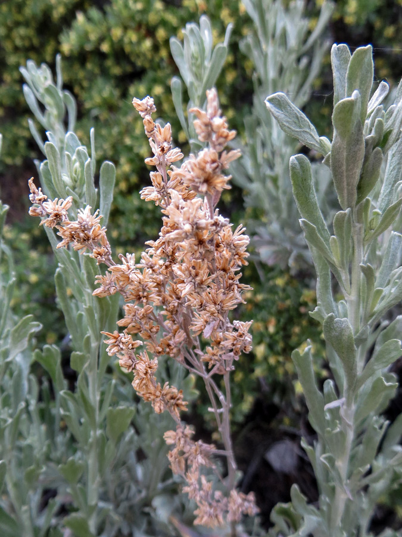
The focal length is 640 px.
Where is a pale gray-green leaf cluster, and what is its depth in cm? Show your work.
Pixel: (196, 70)
Edge pixels: (192, 150), (205, 15)
Size in pixels = √((205 - 192)² + (150 - 15)²) = 136 px
True size ≈ 4.4 cm
Distance = focal length × true size / size in pixels = 640 × 4.4 / 136 = 20.7 cm
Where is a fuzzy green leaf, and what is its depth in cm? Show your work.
Pixel: (347, 150)
Edge pixels: (345, 209), (354, 92)
Size in pixels = √((354 - 345)² + (209 - 92)²) = 117 px
True size ≈ 2.6 cm
Distance = focal length × true size / size in pixels = 640 × 2.6 / 117 = 14.2 cm
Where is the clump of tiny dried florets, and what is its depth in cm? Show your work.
Pixel: (178, 292)
Edge pixels: (149, 98), (208, 525)
Size in pixels = √((208 - 149)² + (525 - 98)²) = 431 px
True size ≈ 9.9 cm
Distance = focal length × true size / size in pixels = 640 × 9.9 / 431 = 14.7 cm
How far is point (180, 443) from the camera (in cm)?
16.8
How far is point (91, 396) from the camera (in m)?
0.188
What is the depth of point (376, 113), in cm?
14.9
